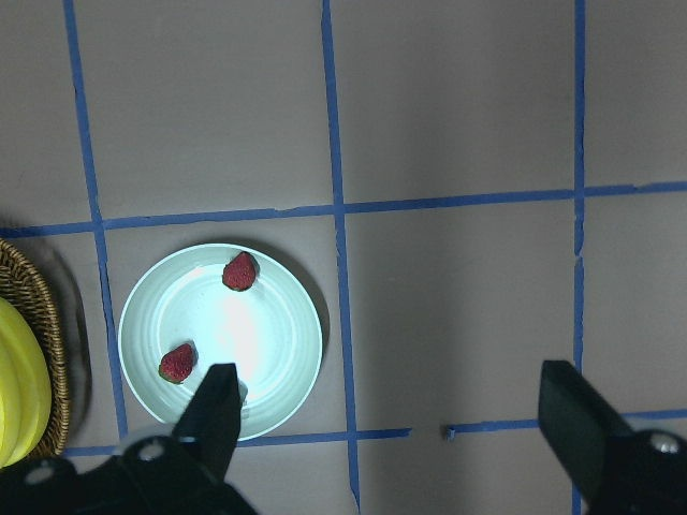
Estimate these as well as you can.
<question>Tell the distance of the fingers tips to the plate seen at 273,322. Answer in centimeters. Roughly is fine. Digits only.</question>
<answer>36</answer>
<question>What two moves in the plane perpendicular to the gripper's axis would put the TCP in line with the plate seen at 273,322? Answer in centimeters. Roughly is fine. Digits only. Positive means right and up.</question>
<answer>-10, -10</answer>
